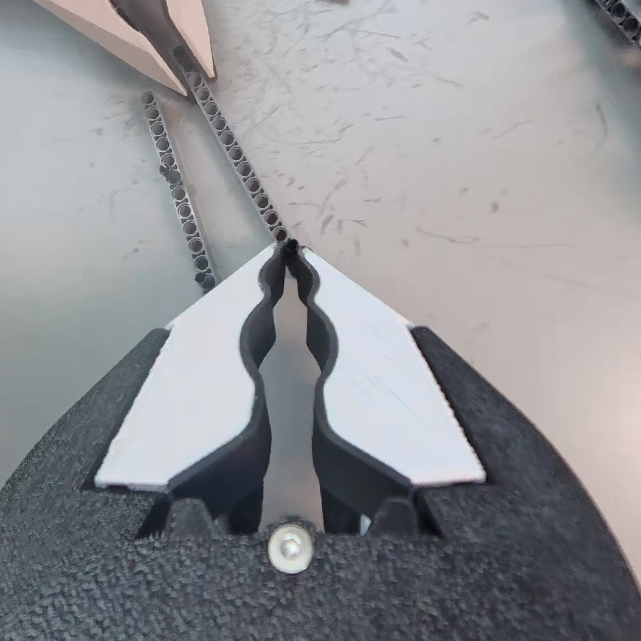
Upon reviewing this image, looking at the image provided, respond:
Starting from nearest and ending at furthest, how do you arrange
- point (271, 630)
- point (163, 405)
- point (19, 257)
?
point (271, 630)
point (163, 405)
point (19, 257)

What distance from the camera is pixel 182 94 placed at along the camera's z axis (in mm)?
172

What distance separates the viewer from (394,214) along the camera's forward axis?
16.1 cm

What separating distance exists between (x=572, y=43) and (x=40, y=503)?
0.23m

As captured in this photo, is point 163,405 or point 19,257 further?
point 19,257

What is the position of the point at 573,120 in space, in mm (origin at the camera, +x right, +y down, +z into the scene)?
(100, -80, 159)

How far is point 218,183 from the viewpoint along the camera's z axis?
0.17 metres

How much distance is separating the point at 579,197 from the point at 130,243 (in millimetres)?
183

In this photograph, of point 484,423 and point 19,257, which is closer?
point 484,423

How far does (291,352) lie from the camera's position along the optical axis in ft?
0.52

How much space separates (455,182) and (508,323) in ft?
0.19

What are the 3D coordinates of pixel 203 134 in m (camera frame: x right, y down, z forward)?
(-0.053, -0.084, 0.169)

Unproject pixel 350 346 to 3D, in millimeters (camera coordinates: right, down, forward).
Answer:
(7, 5, 92)

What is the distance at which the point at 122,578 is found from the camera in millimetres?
50

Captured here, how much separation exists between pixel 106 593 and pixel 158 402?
0.108 feet

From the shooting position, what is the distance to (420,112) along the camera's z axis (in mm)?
164

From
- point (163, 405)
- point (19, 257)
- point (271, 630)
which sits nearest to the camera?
point (271, 630)

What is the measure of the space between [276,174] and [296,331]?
6.7 centimetres

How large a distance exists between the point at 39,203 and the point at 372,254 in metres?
0.15

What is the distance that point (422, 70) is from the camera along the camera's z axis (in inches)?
6.51

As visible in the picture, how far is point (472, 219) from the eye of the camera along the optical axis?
0.16 meters

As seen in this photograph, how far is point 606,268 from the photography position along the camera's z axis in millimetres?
154
